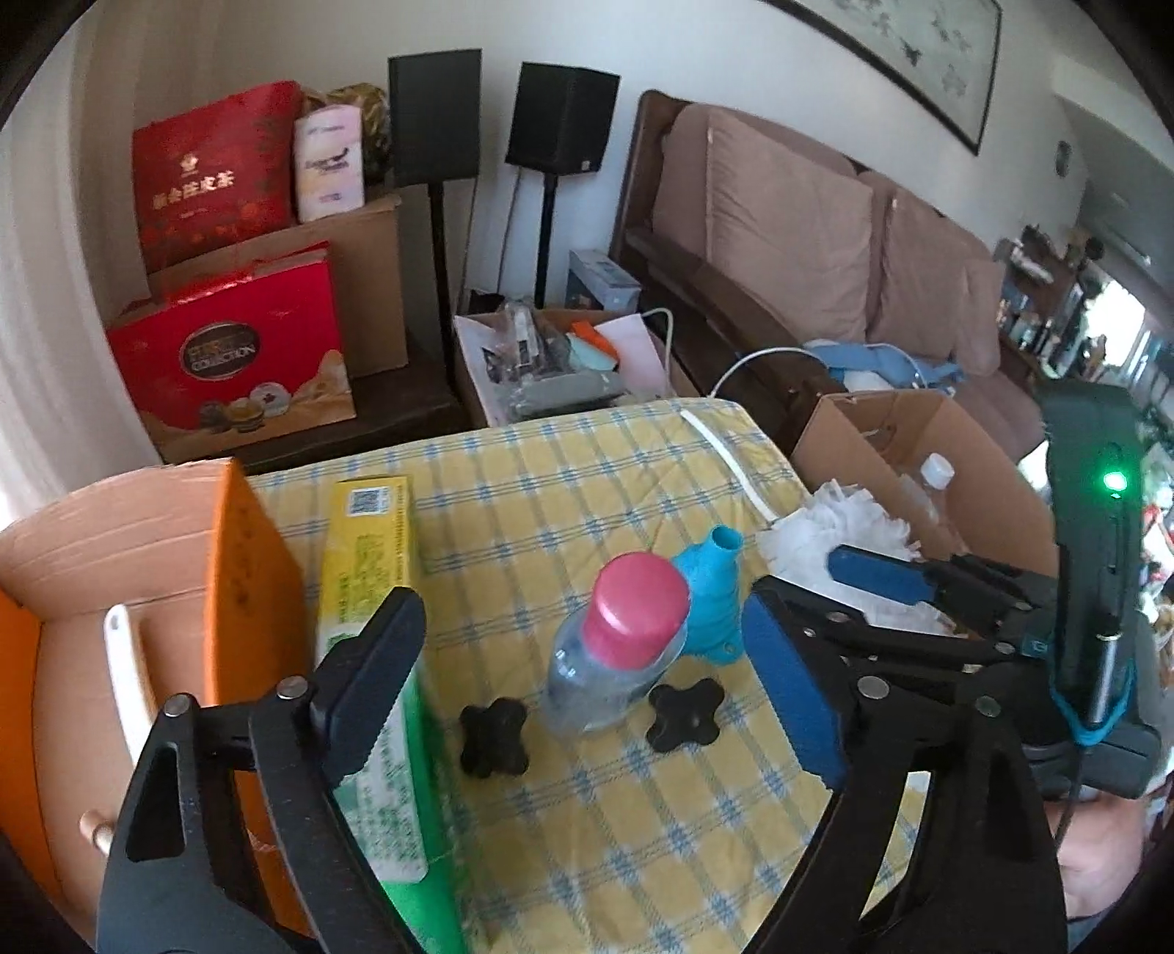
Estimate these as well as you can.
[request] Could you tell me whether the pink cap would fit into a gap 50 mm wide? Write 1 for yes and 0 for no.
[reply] 1
